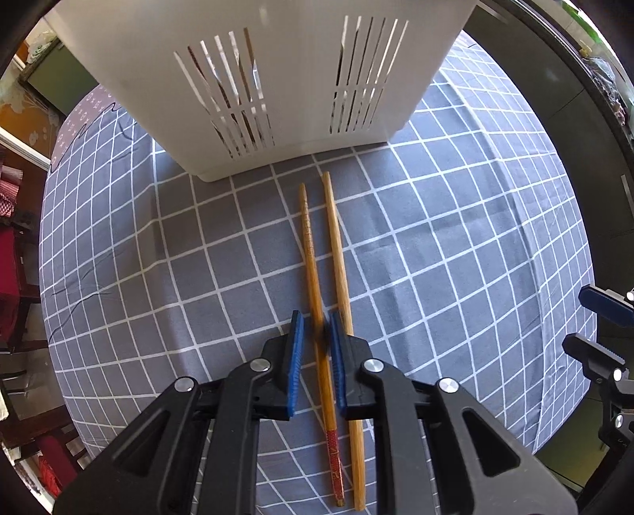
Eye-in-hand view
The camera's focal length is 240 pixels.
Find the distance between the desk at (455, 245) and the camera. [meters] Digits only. 0.136
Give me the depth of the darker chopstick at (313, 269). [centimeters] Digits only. 13.1
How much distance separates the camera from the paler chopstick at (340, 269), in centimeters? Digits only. 13.1
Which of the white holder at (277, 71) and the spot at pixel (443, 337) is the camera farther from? spot at pixel (443, 337)
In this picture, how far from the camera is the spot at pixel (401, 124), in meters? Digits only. 0.122
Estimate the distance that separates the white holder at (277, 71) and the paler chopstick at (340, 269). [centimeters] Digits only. 10.0
